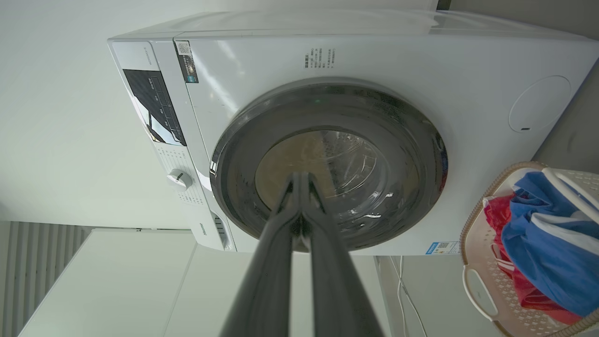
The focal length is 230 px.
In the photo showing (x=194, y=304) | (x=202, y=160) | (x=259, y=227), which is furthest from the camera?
(x=194, y=304)

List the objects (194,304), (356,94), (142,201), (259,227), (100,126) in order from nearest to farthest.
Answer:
(356,94)
(259,227)
(100,126)
(194,304)
(142,201)

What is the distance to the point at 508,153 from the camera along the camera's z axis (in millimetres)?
468

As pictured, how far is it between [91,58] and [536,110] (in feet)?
4.854

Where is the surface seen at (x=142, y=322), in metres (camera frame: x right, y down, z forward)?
(-0.897, 0.913, 1.302)

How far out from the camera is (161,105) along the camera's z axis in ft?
1.410

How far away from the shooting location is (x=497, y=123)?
1.398 ft

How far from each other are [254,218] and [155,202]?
1.328 metres

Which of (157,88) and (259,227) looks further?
(259,227)

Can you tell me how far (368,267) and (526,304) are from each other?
1.074 metres

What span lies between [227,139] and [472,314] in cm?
89.5

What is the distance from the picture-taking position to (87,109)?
1123 millimetres

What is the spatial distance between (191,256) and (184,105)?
4.907 feet

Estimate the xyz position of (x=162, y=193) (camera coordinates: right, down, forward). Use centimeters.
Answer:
(-87.8, 17.6, 149.4)

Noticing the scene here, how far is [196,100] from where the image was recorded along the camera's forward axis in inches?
16.29

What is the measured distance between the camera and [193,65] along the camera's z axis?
0.375m

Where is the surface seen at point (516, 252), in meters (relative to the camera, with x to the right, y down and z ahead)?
(0.398, 0.158, 0.403)

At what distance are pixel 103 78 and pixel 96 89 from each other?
0.255 ft

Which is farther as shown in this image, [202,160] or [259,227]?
[259,227]

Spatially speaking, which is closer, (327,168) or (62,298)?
(327,168)

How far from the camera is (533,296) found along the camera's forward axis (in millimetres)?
370

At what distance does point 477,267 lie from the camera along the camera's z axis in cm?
51.1

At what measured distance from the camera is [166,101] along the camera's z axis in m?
0.423
